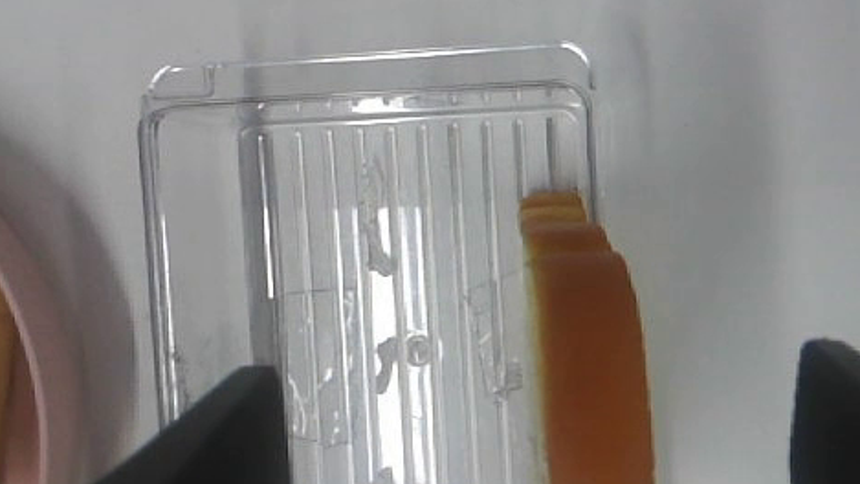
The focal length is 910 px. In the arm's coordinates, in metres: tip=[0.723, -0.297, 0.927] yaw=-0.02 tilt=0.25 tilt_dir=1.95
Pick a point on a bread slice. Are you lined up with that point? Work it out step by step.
Bread slice: at (593, 393)
Spot straight below the gripper: (546, 302)
Error right in the image ~ 0.009 m
Error up in the image ~ -0.014 m
Image right, in the arm's axes = (cos(yaw), sin(yaw)) = (cos(-0.02), sin(-0.02)) = (1.000, -0.020)
Image up, in the arm's axes = (-sin(yaw), cos(yaw)) = (0.020, 1.000)
Move = error right * image right + error up * image up = 0.009 * (1.000, -0.020) + (-0.014) * (0.020, 1.000) = (0.009, -0.014) m
Goal = tip + move = (0.723, -0.297) + (0.009, -0.014) = (0.732, -0.311) m
Distance to move = sqrt(0.009**2 + (-0.014)**2) = 0.017 m
Lined up (within 0.02 m)? 0.017 < 0.02, so yes
